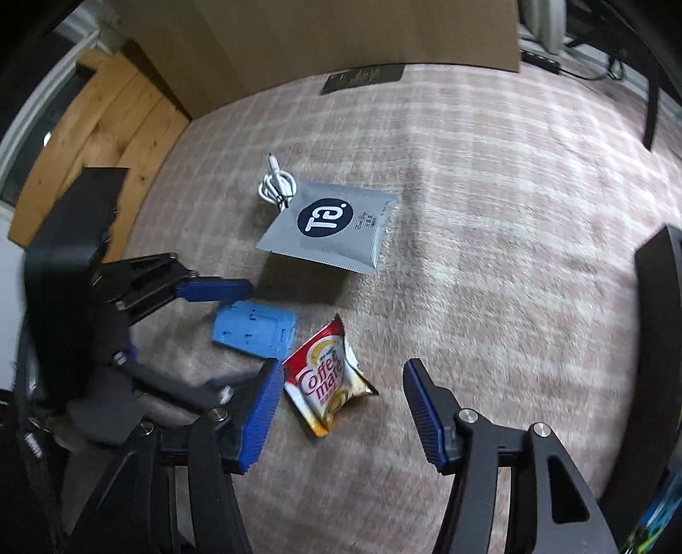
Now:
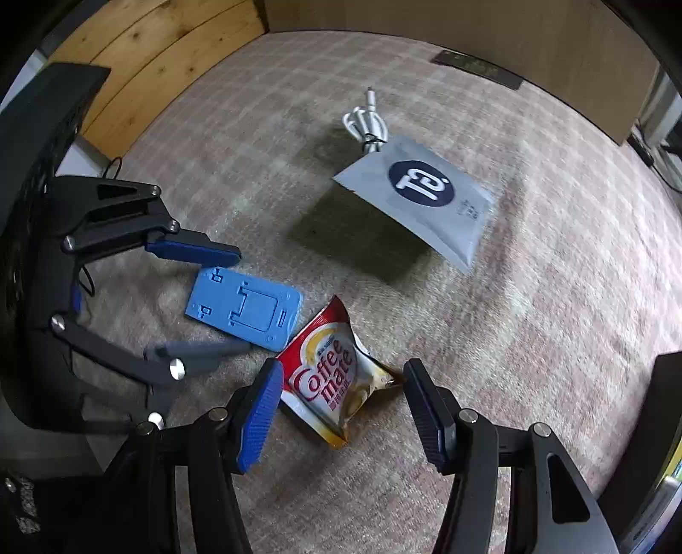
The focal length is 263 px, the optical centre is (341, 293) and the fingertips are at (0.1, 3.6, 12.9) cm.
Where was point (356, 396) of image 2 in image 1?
[337, 398]
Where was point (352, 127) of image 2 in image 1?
[266, 194]
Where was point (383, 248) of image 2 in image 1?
[319, 277]
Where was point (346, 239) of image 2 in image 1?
[293, 281]
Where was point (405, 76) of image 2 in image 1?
[303, 120]
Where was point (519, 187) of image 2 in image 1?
[415, 173]
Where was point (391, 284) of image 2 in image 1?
[333, 304]
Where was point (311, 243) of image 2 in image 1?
[271, 295]
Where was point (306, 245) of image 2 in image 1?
[267, 298]
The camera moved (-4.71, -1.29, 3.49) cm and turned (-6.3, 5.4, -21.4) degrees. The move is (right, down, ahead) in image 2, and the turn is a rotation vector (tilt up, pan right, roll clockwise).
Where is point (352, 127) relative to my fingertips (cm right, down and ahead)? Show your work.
Match in image 1: (266, 194)
Lens distortion: too large to triangulate
Depth by eye ≈ 15.7 cm
Right of the camera ≈ 0.7 cm
Down from the camera ≈ -11.6 cm
From the fingertips = (right, down, depth) − fingertips = (0.7, -11.6, 15.7) − (0.1, 3.6, 12.9) = (0.6, -15.2, 2.8) cm
Is that point where the fingertips would close? no
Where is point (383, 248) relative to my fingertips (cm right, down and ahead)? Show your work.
Match in image 1: (319, 277)
Lens distortion: small
Without the rotation = (319, 277) rotated by (6.3, -5.4, 21.4) degrees = (307, 236)
Disparity in x = 307 − 383 = -76 px
Pixels from centre = 307 − 341 = -34 px
Depth = (focal length × move right − pixels from centre × move ahead) ÷ disparity = (263 × (-4.71) − (-34) × 3.49) ÷ (-76) = (-1238.73 − (-118.66)) ÷ (-76) = -1120.07 ÷ (-76) = 14.7 cm
Right of the camera = (x − centre x) × depth ÷ focal length = (383 − 341) × 14.7 ÷ 263 = 2.3 cm
Down from the camera = (y − centre y) × depth ÷ focal length = (248 − 293) × 14.7 ÷ 263 = -2.5 cm
From the fingertips = (right, down, depth) − fingertips = (2.3, -2.5, 14.7) − (0.1, 3.6, 12.9) = (2.2, -6.1, 1.8) cm
Is that point where the fingertips would close? no
